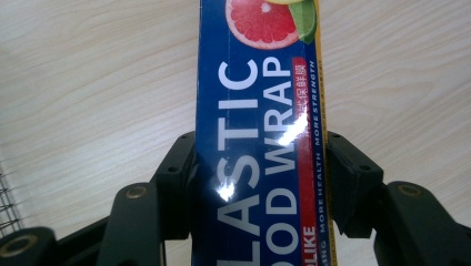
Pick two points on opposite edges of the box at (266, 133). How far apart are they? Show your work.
Physical span ≈ 4.6 cm
Edges: (197, 133), (326, 133)
Span in the image = 326 - 197 = 129 px
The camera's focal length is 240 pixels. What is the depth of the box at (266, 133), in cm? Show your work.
Depth = focal length * physical span / span in the image = 240 * 4.6 / 129 = 8.6 cm
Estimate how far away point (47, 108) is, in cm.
20.2
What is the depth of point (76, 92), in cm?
20.5
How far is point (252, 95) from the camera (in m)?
0.09
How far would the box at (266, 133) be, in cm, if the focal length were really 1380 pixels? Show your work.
Depth = focal length * physical span / span in the image = 1380 * 4.6 / 129 = 49.2 cm
